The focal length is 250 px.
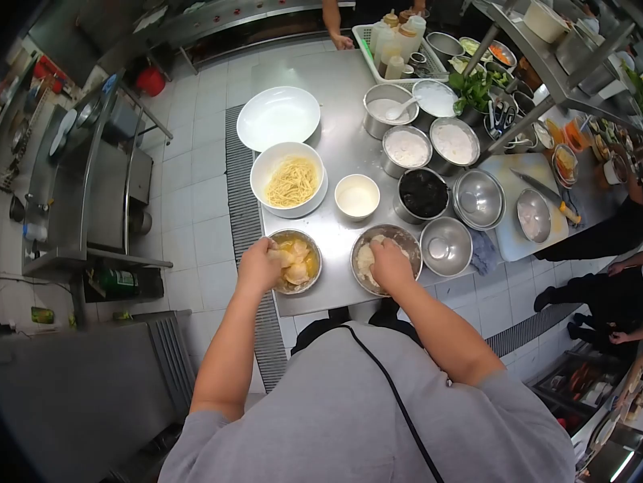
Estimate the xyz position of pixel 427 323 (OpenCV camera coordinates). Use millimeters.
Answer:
(198, 155, 419)

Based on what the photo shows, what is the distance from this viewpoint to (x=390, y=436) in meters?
0.194

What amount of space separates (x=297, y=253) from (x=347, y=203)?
17.8 centimetres

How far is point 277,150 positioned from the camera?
0.643 meters

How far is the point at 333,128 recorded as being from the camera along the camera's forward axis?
0.719 metres

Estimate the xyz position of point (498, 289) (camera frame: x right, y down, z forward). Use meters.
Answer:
(1.236, 0.344, 1.394)

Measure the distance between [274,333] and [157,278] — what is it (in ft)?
3.042

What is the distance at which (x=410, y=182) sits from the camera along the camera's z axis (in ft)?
1.905

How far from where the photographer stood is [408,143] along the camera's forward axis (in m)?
0.644

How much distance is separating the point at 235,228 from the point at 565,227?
175.9cm

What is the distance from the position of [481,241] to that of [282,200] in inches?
22.52

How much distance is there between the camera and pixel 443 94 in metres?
0.609

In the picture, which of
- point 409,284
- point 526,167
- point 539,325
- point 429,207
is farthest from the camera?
point 539,325

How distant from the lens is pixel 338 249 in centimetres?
66.1

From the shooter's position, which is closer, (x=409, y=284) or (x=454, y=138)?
(x=409, y=284)

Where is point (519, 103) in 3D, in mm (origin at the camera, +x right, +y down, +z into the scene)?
(724, -513, 582)

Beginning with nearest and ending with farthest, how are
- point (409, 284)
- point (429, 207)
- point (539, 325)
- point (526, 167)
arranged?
point (409, 284), point (429, 207), point (526, 167), point (539, 325)

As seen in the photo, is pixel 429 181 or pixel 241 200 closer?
pixel 429 181

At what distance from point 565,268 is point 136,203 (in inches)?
141.38

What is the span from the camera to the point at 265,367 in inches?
54.92

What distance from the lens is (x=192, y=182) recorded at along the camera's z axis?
162.1 cm

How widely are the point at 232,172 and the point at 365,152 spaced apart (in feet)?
3.919

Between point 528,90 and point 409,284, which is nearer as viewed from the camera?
point 409,284
